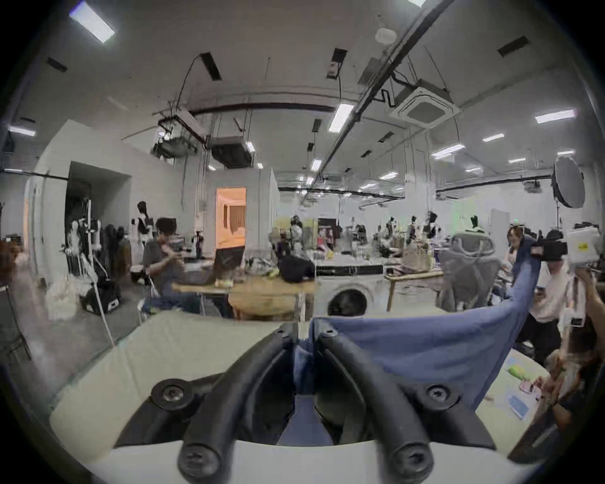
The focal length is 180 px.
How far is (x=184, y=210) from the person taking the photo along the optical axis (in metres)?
4.971

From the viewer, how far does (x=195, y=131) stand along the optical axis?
333.9 centimetres

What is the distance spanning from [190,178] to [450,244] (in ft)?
21.420

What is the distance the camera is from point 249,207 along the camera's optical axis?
5950 millimetres

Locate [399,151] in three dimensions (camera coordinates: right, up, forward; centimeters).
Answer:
(403.9, 382.5, 616.1)

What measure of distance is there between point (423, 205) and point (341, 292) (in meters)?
6.267

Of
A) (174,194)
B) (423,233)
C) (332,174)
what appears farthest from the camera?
(332,174)

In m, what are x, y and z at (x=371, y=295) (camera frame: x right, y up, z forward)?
(0.584, -0.444, 1.403)

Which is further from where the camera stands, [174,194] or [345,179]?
[345,179]

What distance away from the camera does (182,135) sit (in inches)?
147.07

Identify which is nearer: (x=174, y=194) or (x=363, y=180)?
(x=174, y=194)

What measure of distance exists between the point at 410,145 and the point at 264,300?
744.6 centimetres

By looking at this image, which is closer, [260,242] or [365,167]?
[260,242]

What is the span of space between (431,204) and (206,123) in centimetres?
845.5

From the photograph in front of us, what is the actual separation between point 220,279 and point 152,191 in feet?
15.472

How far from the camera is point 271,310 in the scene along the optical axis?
140.6 centimetres

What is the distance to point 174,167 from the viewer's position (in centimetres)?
455.3

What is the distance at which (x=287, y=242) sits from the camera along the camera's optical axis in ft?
8.548

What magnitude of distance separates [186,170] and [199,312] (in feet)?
18.199

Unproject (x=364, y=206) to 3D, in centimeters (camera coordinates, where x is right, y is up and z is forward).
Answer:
(294.6, 173.4, 815.7)

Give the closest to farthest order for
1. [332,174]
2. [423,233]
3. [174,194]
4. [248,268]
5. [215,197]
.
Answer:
[248,268] → [423,233] → [174,194] → [215,197] → [332,174]

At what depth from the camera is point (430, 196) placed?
5598 mm

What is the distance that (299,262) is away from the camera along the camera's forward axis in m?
1.286
